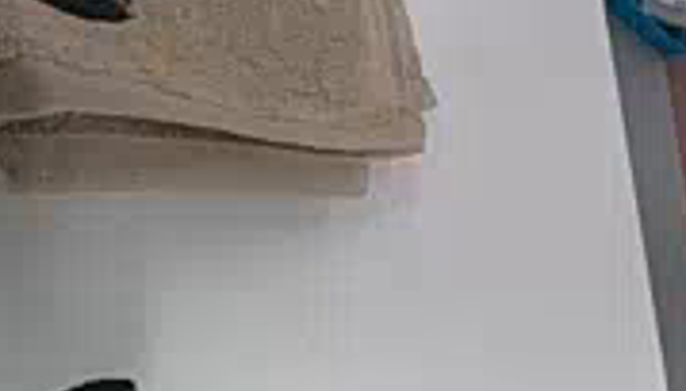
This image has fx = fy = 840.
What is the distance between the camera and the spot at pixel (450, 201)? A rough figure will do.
~35 cm
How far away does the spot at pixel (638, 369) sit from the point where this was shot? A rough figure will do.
~40 cm
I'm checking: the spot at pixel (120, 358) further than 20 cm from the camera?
yes
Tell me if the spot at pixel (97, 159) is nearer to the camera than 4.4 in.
no
